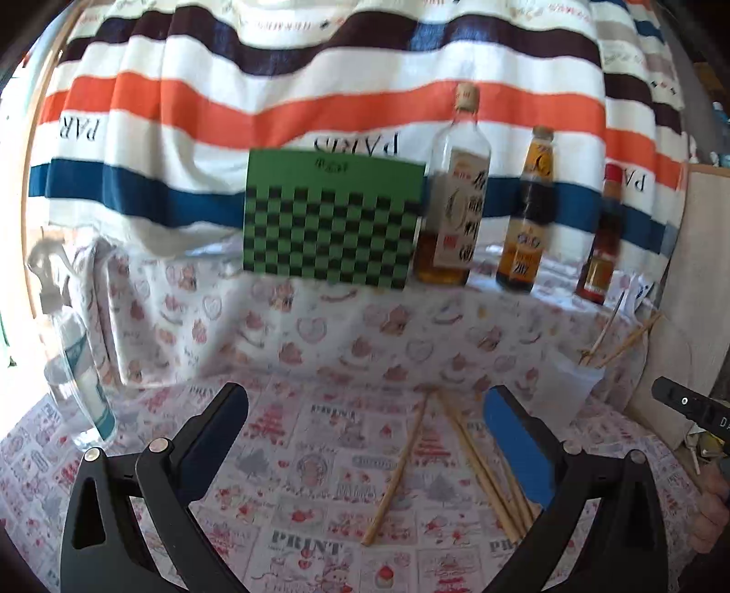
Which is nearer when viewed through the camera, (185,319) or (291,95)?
(291,95)

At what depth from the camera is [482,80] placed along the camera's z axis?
26.2 centimetres

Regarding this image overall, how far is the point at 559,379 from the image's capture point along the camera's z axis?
0.935 feet

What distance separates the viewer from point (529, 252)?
13.02 inches

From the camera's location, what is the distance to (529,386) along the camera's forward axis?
14.65 inches

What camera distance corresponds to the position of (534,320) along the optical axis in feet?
1.080

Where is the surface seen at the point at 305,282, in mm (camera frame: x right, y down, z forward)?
(-64, -25, 307)

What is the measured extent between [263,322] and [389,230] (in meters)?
0.183

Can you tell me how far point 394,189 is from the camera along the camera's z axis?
0.249 m

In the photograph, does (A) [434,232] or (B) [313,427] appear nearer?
(B) [313,427]

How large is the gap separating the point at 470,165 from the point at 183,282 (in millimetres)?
376

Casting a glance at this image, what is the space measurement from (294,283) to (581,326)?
1.364 ft

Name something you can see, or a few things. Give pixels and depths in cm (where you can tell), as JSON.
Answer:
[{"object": "clear spray bottle", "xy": [77, 365]}, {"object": "cup", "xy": [566, 378], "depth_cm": 27.5}, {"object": "green checkered box", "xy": [332, 219], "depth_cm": 26.1}]

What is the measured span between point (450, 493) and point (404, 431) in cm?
9.4

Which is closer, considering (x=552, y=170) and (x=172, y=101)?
(x=172, y=101)

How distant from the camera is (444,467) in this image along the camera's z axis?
0.242 m

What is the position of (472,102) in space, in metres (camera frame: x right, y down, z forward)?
(0.130, -0.240, 0.250)

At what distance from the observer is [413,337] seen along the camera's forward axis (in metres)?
0.333
